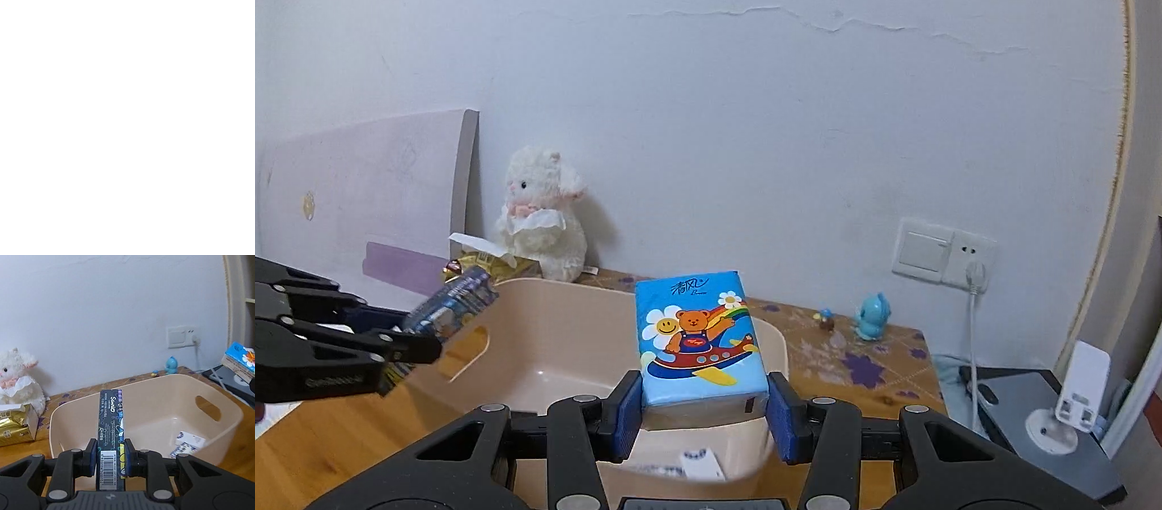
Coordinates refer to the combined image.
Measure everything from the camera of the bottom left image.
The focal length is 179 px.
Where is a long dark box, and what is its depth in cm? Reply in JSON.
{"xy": [110, 435], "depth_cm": 13.1}
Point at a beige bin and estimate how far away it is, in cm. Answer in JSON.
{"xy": [230, 421], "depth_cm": 25.8}
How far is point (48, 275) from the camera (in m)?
0.442
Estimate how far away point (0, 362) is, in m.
0.434
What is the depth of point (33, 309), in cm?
48.0
